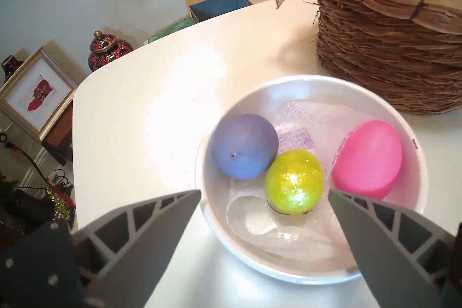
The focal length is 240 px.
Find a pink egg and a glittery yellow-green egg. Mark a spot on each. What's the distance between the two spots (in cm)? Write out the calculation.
Pink egg: pixel (366, 158), depth: about 13.7 cm
Glittery yellow-green egg: pixel (293, 182), depth: about 13.2 cm
Difference in the image plane: about 4.5 cm
Depth difference = 13.7 - 13.2 = 0.5 cm
Total distance = sqrt(difference in the image plane^2 + depth difference^2) = sqrt(4.5^2 + 0.5^2) = 4.5 cm
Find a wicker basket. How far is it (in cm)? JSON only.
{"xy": [420, 54], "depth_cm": 16.1}
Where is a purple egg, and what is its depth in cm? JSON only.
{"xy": [244, 151], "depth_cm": 14.0}
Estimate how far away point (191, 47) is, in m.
0.313
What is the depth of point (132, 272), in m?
0.066
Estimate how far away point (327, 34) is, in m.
0.228
